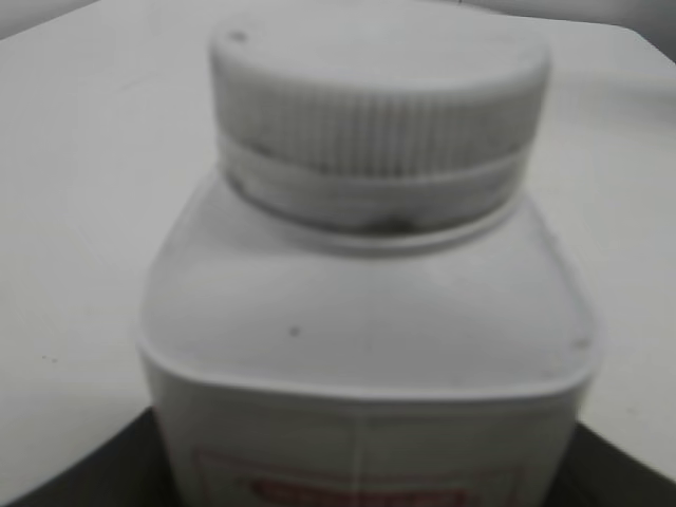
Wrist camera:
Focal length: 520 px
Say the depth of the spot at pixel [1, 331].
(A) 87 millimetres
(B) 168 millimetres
B
